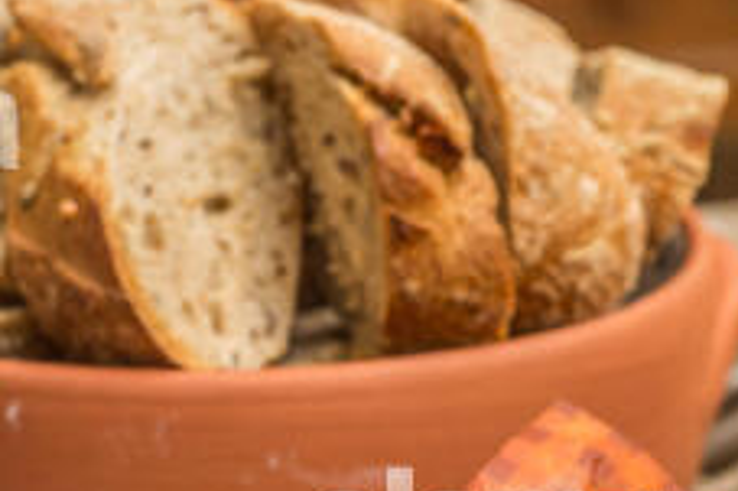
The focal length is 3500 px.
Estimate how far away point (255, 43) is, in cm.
68.3
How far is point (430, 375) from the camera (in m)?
0.646
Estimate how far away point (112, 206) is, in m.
0.647
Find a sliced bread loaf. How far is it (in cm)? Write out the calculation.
Location: (388, 180)
Edges: (303, 1), (460, 343)
Span in pixels = √((460 − 303)² + (343 − 1)²) = 376 px
Real span ≈ 7.0 cm
Distance = focal length × real span / span in pixels = 3500 × 7.0 / 376 = 65.2 cm
